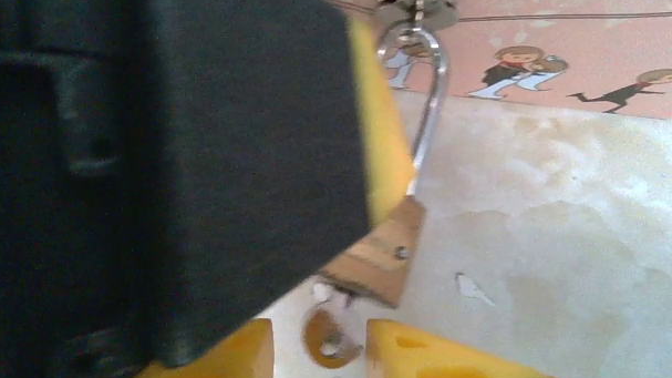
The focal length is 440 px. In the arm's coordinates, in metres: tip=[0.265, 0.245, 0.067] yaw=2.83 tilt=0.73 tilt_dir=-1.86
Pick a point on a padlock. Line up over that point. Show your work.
Padlock: pixel (379, 255)
Where the gripper would land: (322, 325)
Gap right in the picture ≈ 0.013 m
Gap up in the picture ≈ 0.018 m
Picture right, in the arm's axes = (cos(yaw), sin(yaw)) = (cos(2.83), sin(2.83)) = (-0.952, 0.307)
Picture up, in the arm's axes = (-sin(yaw), cos(yaw)) = (-0.307, -0.952)
Move = gap right × picture right + gap up × picture up = 0.013 × (-0.952, 0.307) + 0.018 × (-0.307, -0.952) = (-0.018, -0.013) m
Goal = tip + move = (0.265, 0.245) + (-0.018, -0.013) = (0.247, 0.232) m
Length of the move = √((-0.018)² + (-0.013)²) = 0.022 m
Lined up already (within 0.02 m)? 0.022 ≥ 0.02, so no
